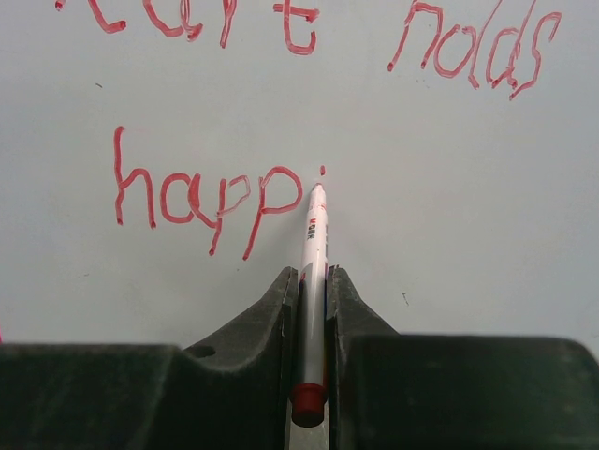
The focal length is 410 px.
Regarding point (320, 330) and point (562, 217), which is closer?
point (320, 330)

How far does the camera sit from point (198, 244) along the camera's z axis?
224 millimetres

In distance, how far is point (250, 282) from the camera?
0.23m

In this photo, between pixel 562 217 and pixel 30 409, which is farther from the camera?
pixel 562 217

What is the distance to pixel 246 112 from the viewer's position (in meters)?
0.20

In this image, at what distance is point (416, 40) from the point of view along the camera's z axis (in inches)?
7.34

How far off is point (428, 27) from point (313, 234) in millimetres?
110

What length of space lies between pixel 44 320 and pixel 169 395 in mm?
238

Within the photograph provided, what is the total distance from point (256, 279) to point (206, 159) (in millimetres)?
73

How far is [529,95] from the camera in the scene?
0.20 metres

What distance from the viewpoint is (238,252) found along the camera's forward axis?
228mm

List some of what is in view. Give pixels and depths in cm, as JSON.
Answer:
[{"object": "white marker", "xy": [314, 234], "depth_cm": 17.4}]

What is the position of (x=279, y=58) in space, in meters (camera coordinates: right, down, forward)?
(-0.009, -0.076, 0.188)

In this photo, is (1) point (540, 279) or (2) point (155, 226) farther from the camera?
(1) point (540, 279)

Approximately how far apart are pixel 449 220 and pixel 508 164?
0.04 meters

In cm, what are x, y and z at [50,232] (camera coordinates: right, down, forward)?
(-12.7, 0.4, 21.7)

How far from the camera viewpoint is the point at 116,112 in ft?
0.64

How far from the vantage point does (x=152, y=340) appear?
9.72 inches
